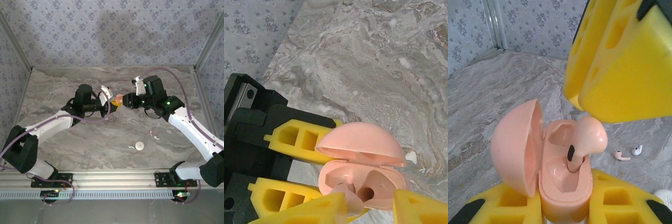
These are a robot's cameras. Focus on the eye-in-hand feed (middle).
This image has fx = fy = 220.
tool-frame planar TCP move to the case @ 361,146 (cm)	0 to the left, 1 up
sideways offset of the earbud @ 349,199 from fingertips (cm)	1 to the left
